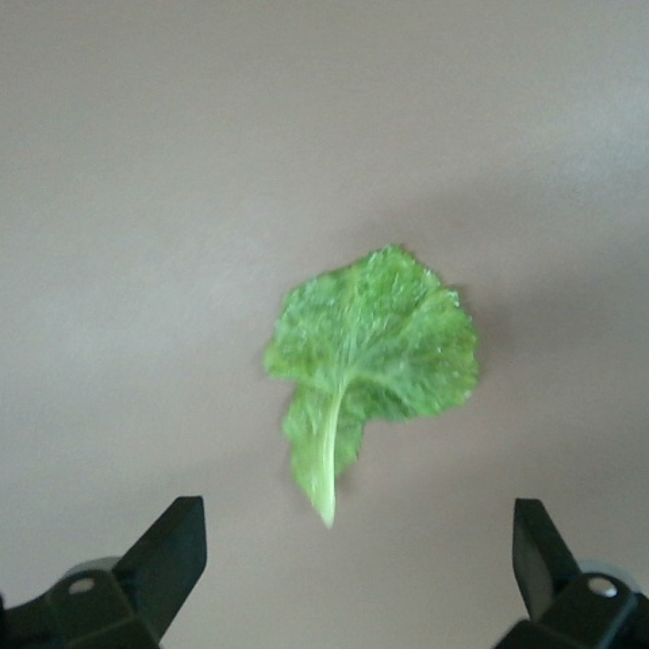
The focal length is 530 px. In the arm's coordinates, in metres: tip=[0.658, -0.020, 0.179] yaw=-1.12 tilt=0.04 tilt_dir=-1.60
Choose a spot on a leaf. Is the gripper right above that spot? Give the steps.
Leaf: pixel (375, 341)
Going straight down, the gripper lands at: (366, 400)
Gap right in the image ~ 0.006 m
Gap up in the image ~ 0.038 m
Image right, in the arm's axes = (cos(yaw), sin(yaw)) = (cos(-1.12), sin(-1.12)) = (0.436, -0.900)
Image up, in the arm's axes = (-sin(yaw), cos(yaw)) = (0.900, 0.436)
Move = gap right * image right + gap up * image up = 0.006 * (0.436, -0.900) + 0.038 * (0.900, 0.436) = (0.037, 0.011) m
New position = tip + move = (0.658, -0.020) + (0.037, 0.011) = (0.695, -0.009) m
Distance to move = sqrt(0.037**2 + 0.011**2) = 0.039 m
Lined up (within 0.02 m)? 0.039 >= 0.02, so no
